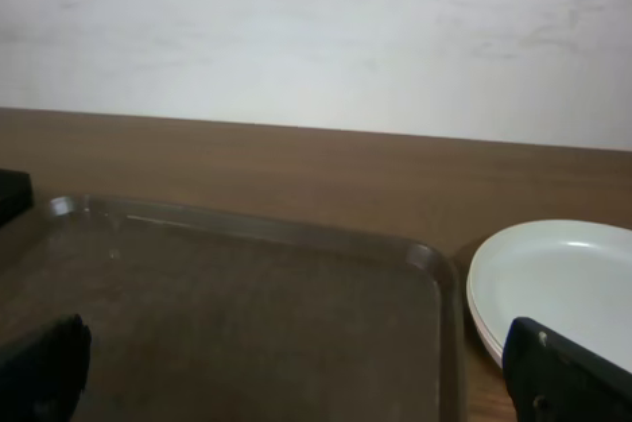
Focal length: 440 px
Operator: Is the tray located at 266,320 on the left or right of the gripper as seen in the photo?
Robot: Left.
Operator: What distance separates the tray located at 266,320 from the camera? A rough figure will do. Don't use digits.
Robot: Three hundred twenty-one millimetres.
Operator: Are my fingertips within 200 millimetres of the plate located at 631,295? Answer yes or no.
Robot: No.
